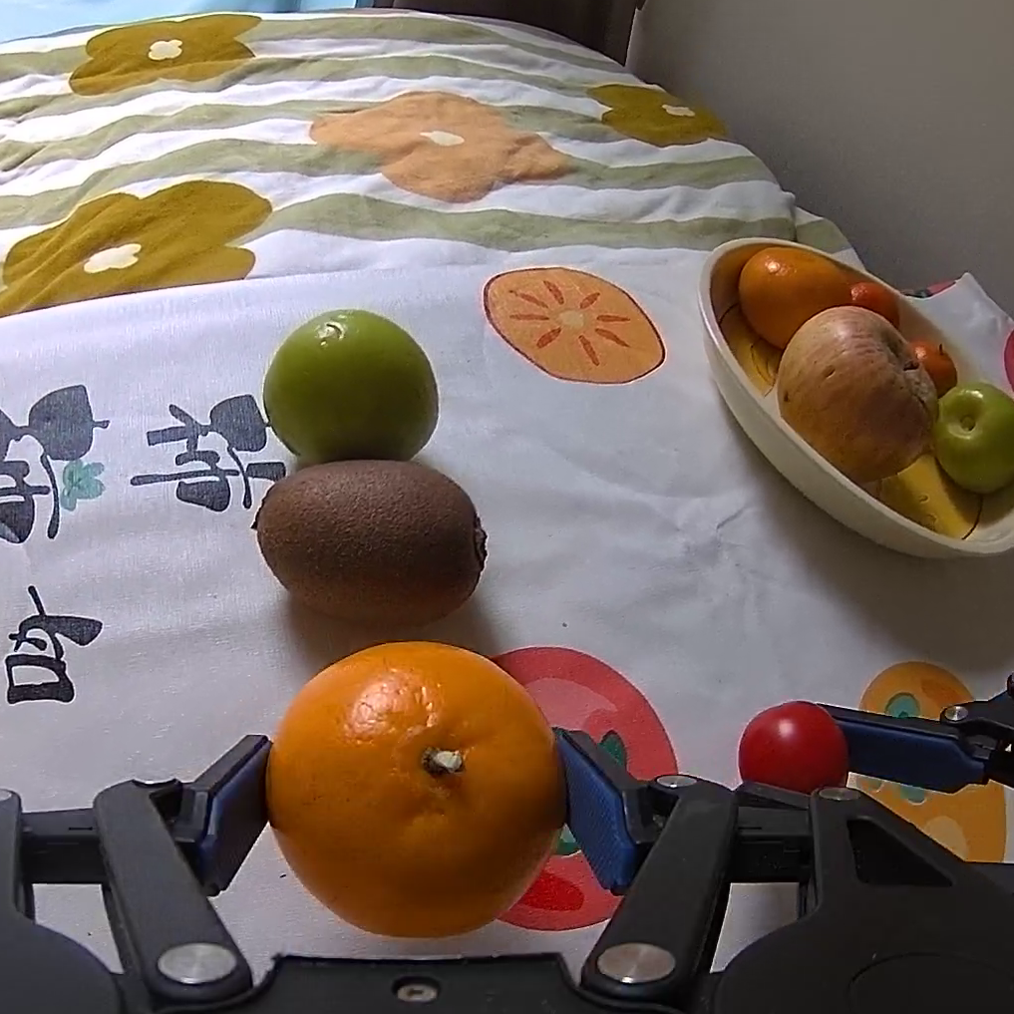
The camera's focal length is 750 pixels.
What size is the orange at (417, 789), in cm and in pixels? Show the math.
True size: about 5.3 cm
Edges: (267, 804), (562, 775)
Size in pixels = sqrt((562 - 267)^2 + (804 - 775)^2) = 296 px
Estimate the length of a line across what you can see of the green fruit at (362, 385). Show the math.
True size: about 5.5 cm
Edges: (263, 389), (434, 383)
Size in pixels = sqrt((434 - 263)^2 + (389 - 383)^2) = 171 px
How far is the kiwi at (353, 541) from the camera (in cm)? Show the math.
True size: about 6.5 cm
Edges: (258, 537), (485, 547)
Size in pixels = sqrt((485 - 258)^2 + (547 - 537)^2) = 227 px
Distance = focal length * true size / size in pixels = 750 * 6.5 / 227 = 21.5 cm
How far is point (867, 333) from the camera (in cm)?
23.6
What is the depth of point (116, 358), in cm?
26.9
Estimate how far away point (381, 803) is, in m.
0.12
